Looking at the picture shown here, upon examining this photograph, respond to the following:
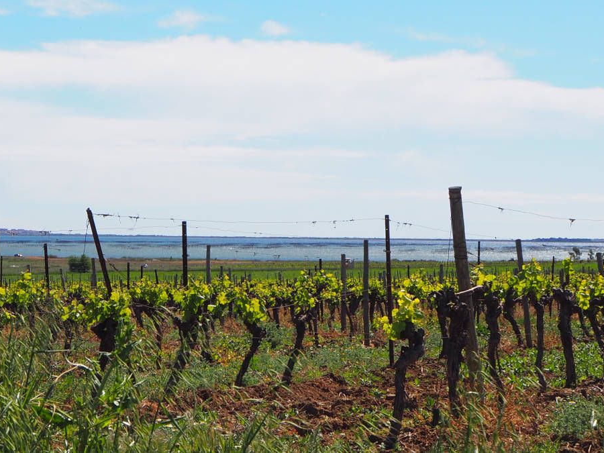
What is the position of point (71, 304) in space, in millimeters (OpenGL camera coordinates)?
(-3720, -1256, -13707)

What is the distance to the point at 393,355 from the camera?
41.8 feet

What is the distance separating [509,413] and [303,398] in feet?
7.89

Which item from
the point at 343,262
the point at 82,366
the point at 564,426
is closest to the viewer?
the point at 82,366

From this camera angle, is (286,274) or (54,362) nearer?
(54,362)

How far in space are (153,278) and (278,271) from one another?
1266 cm

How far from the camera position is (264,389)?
9765 mm

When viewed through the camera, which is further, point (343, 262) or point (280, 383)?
point (343, 262)

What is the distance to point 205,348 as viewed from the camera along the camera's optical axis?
19.7 feet

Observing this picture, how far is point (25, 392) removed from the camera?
5.05 m

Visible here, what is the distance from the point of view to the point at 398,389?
23.7 feet

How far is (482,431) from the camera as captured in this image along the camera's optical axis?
5089 millimetres

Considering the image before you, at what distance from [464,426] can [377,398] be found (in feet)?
11.2

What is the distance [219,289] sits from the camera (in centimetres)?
1448

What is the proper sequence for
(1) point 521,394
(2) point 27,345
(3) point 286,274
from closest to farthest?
(2) point 27,345, (1) point 521,394, (3) point 286,274

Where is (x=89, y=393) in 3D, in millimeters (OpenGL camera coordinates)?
(-1306, -1027, -5225)

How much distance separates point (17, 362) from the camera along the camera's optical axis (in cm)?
540

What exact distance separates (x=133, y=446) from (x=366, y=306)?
38.2ft

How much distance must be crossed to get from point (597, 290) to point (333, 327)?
10651 millimetres

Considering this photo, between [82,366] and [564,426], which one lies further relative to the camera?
[564,426]

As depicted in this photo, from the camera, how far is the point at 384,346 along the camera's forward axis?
1482 cm

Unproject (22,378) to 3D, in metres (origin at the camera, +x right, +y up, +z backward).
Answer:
(-1.79, -0.97, -5.44)

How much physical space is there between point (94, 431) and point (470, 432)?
2082mm
